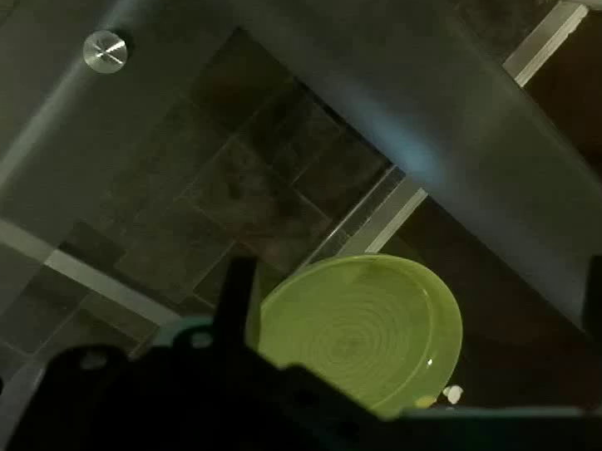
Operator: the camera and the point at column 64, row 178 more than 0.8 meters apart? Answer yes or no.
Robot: no
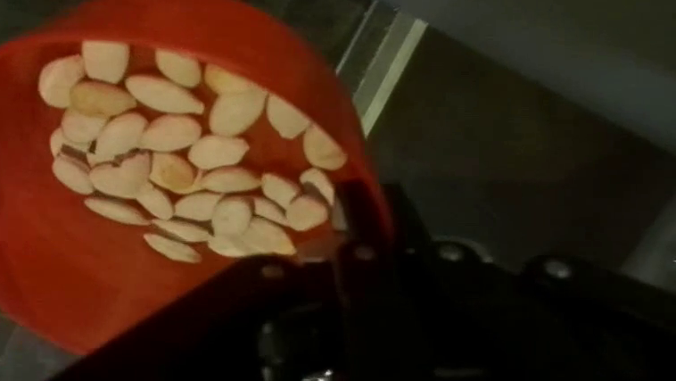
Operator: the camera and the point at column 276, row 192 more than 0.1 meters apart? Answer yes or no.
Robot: yes
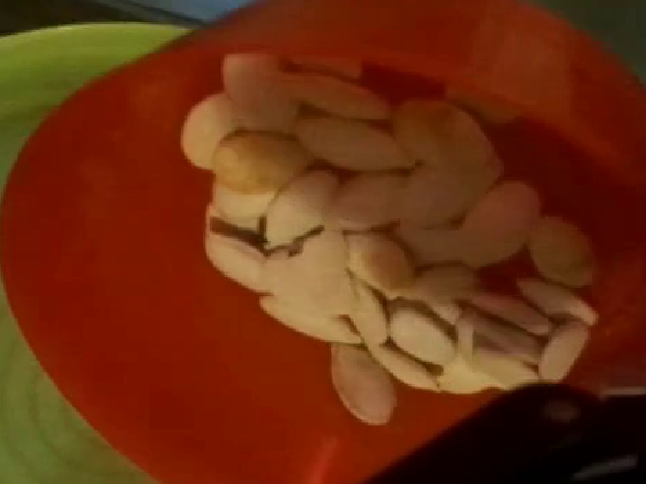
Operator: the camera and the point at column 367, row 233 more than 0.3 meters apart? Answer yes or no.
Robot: no
